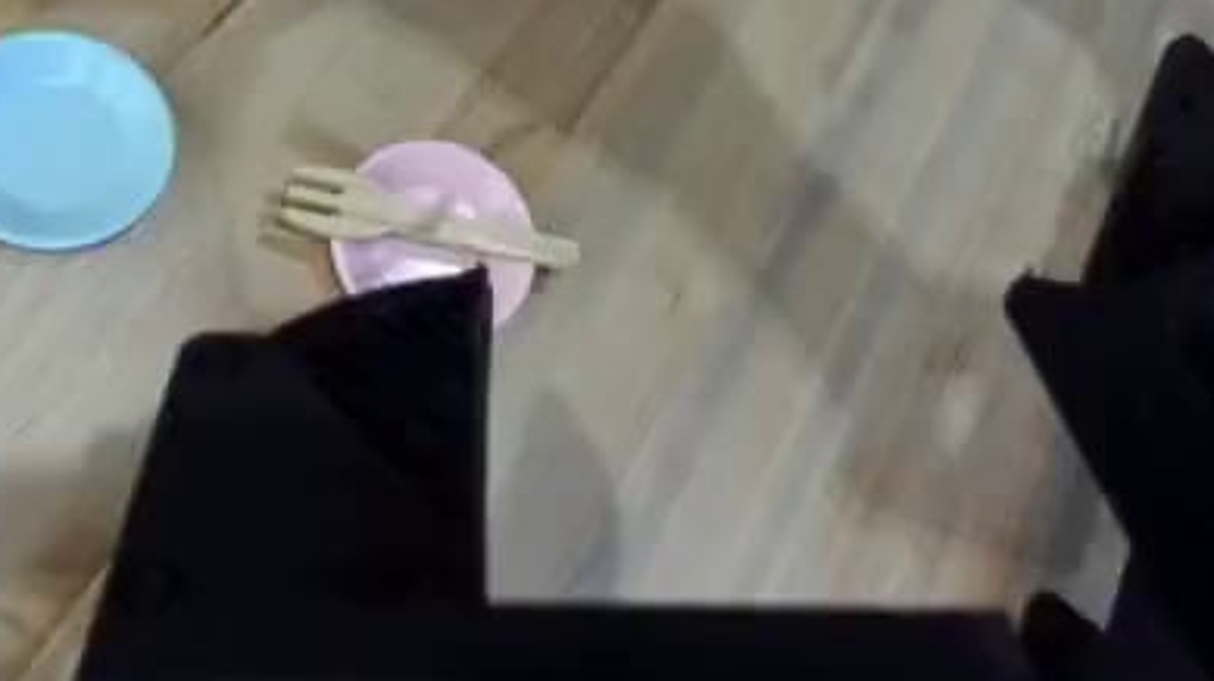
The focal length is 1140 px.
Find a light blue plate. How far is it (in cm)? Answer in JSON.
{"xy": [51, 139], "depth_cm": 39.4}
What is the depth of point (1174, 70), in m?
0.604
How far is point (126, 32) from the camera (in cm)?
41.9
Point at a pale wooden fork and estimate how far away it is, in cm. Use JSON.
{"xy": [341, 207], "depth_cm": 40.8}
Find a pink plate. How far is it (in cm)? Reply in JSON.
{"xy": [432, 173], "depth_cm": 43.4}
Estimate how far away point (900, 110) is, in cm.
53.7
